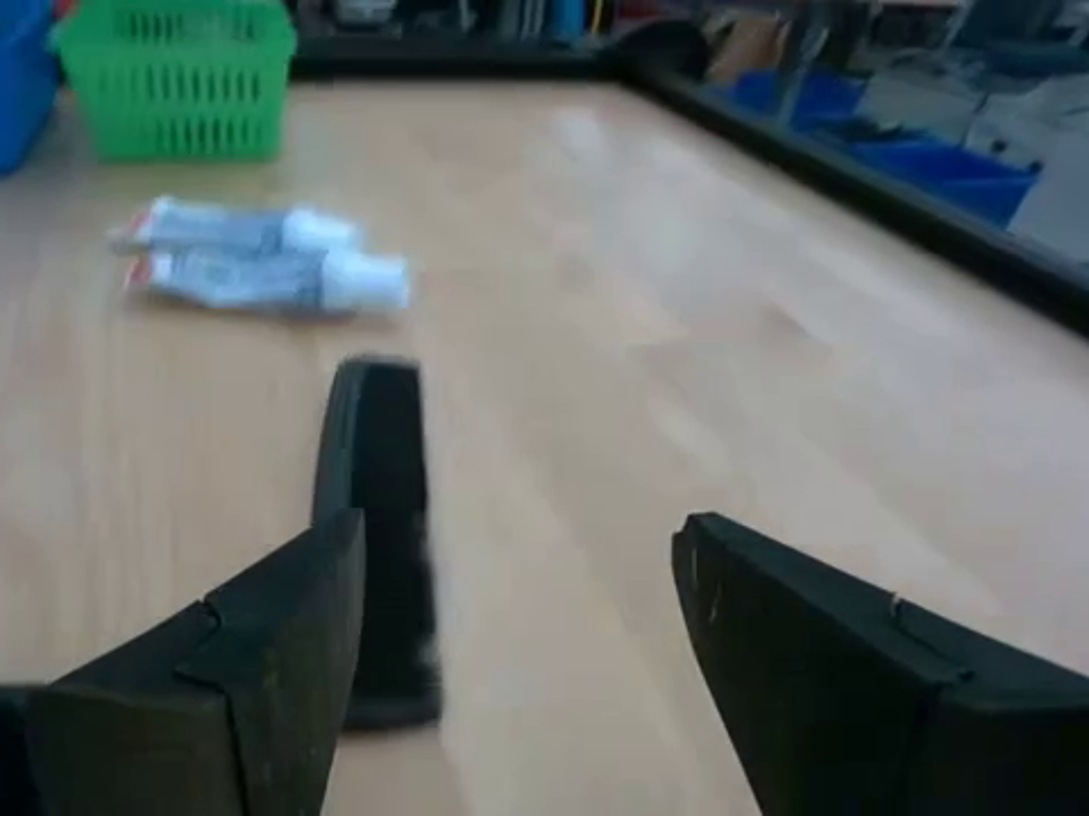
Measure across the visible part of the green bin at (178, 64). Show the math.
Real size ≈ 10.1 cm
Opposite edges: (71, 80), (286, 80)
Apparent size = 286 − 71 = 215 px
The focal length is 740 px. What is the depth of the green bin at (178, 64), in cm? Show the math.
Depth = focal length × real size ÷ apparent size = 740 × 10.1 ÷ 215 = 34.8 cm
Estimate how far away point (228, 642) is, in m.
0.066
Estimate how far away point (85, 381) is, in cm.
22.6
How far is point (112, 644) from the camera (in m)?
0.154
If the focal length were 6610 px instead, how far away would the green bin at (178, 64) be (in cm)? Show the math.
Depth = focal length × real size ÷ apparent size = 6610 × 10.1 ÷ 215 = 310.5 cm
